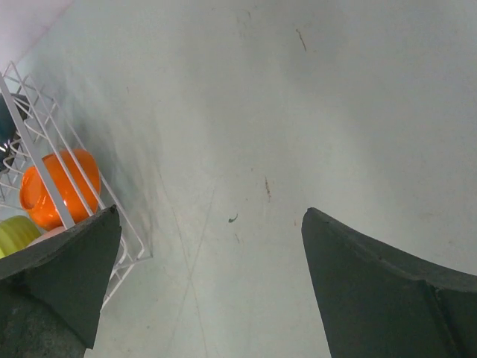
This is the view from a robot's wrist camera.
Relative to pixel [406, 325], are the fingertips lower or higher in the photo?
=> In the photo, the fingertips appear higher than pixel [406, 325].
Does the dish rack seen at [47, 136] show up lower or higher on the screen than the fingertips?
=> The dish rack seen at [47, 136] is higher in the shot.
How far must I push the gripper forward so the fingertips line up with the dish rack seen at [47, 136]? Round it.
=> About 21 cm along the axis.
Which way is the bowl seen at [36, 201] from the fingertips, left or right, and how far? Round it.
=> That's 21 cm to the left.
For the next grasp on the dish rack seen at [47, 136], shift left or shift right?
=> Left, no doubt.
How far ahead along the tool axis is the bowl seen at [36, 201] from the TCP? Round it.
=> 14 cm or so.
